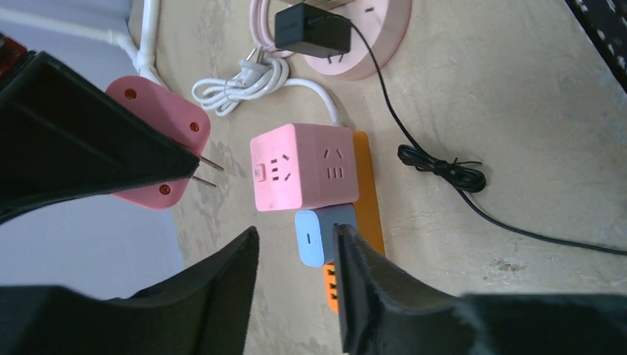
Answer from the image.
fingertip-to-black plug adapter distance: 145 millimetres
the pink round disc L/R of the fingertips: right
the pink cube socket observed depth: 217 millimetres
